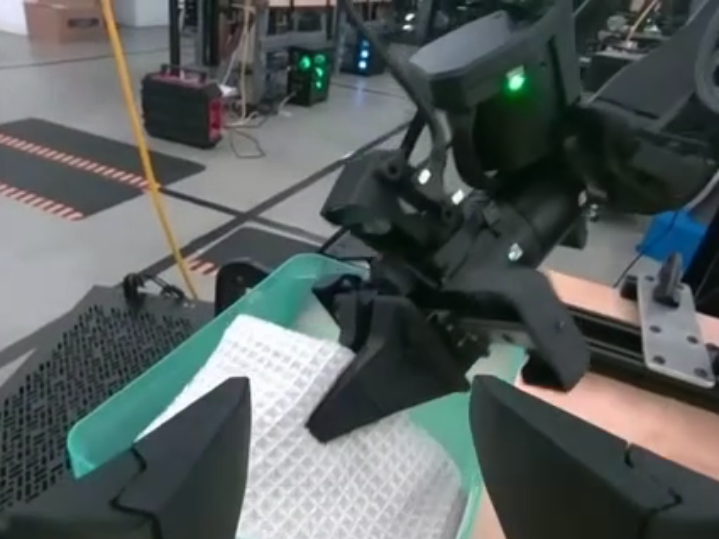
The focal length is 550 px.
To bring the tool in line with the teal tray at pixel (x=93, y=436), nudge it left.
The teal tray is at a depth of 269 millimetres.
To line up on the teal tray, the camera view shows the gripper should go down.
